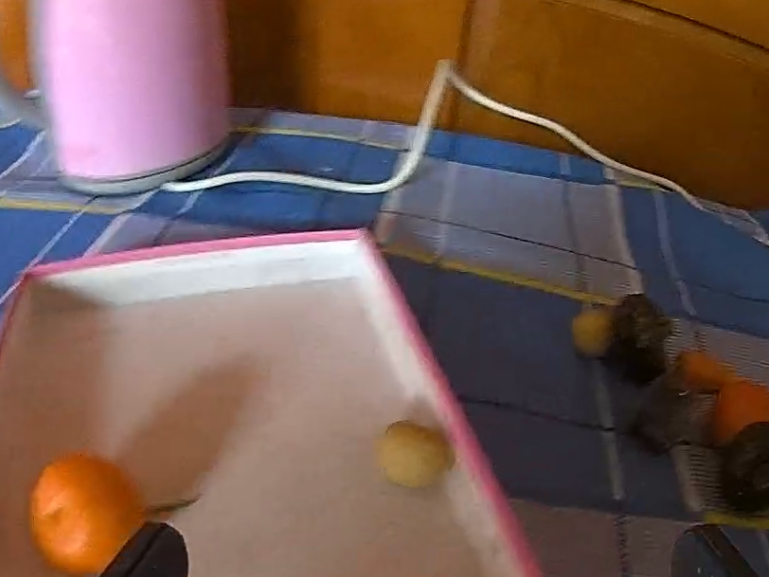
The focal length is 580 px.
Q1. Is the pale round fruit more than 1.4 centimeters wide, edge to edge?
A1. yes

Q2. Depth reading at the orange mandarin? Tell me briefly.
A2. About 15.8 centimeters.

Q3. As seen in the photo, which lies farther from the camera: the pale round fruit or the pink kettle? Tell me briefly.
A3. The pink kettle is the farther one.

